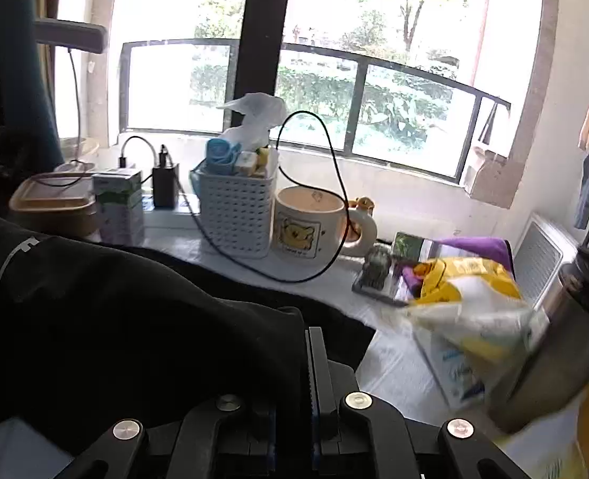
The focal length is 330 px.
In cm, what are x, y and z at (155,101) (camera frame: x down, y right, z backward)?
(-91.7, -91.2, -187.4)

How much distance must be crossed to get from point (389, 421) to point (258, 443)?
0.031 metres

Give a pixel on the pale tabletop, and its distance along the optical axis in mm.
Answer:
(395, 358), 306 mm

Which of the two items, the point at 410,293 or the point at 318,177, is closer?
the point at 410,293

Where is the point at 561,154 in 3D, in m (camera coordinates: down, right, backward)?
(-0.557, 1.674, -1.490)

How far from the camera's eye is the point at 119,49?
65.20 inches

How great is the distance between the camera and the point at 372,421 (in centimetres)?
6.5

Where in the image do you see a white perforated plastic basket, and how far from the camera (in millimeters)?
[236, 210], 407 millimeters

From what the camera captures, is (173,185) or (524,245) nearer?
(173,185)

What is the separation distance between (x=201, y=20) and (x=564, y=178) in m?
2.473

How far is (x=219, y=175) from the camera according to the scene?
0.385 meters

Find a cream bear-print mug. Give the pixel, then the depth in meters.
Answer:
(310,223), 0.410 meters

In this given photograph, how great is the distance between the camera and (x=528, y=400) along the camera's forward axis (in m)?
0.195

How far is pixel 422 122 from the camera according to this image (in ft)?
6.036

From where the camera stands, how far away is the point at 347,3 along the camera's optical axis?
153.2cm

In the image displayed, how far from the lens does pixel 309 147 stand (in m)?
1.991

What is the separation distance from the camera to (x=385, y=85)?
1.752 metres

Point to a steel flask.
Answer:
(564, 342)

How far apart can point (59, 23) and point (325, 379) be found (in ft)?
1.800

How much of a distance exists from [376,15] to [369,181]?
106.4 centimetres

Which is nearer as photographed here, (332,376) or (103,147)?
(332,376)
